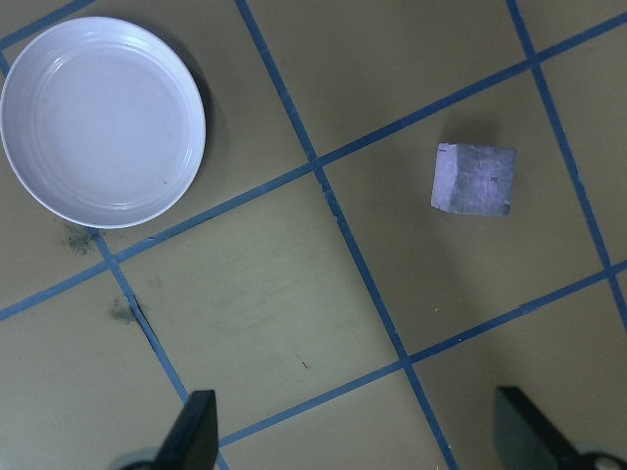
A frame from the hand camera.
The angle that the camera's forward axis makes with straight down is 10°.
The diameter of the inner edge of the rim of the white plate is 0.189 m.
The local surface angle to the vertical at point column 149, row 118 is 89°.
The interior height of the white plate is 0.021 m.
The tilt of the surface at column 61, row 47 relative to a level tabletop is 39°.
